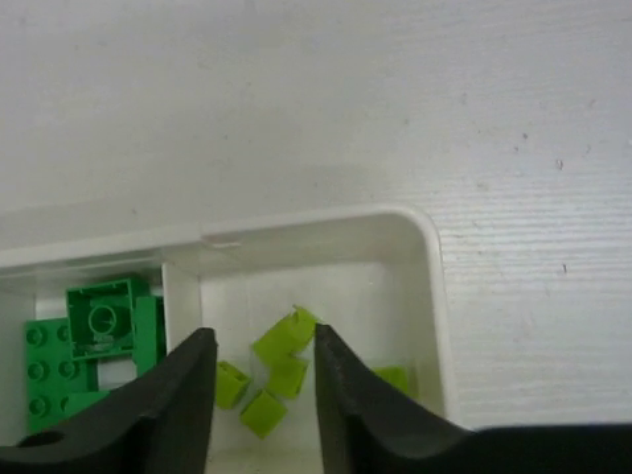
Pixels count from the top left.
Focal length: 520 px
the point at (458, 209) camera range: 232 millimeters.
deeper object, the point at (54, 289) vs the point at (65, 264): The point at (54, 289).
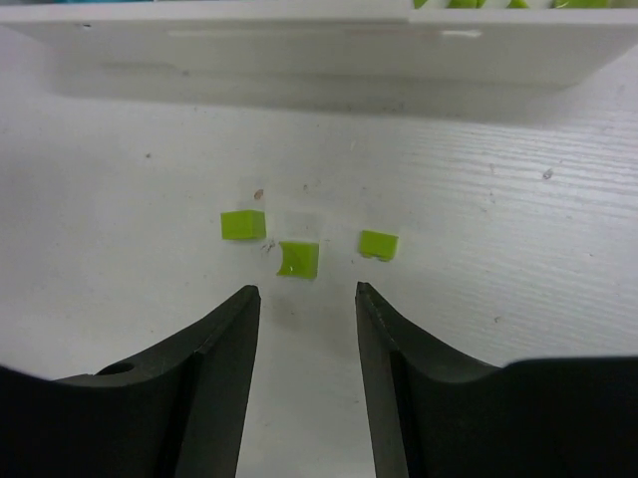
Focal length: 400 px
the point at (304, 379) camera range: 191 millimeters.
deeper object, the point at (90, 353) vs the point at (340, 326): The point at (90, 353).
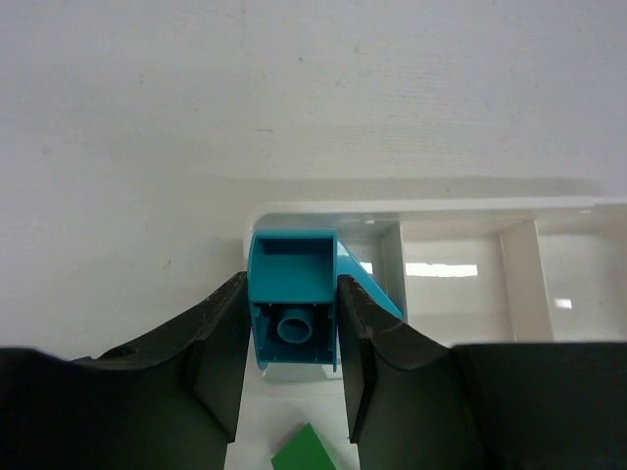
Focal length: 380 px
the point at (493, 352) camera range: 33 millimeters.
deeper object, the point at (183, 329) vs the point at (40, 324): The point at (40, 324).
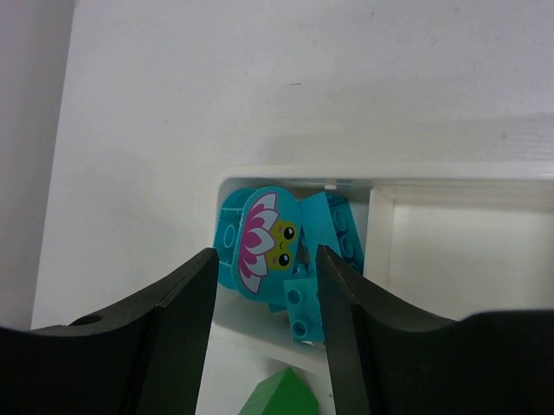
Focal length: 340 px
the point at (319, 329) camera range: 162 millimeters.
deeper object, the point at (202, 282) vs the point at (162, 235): The point at (162, 235).
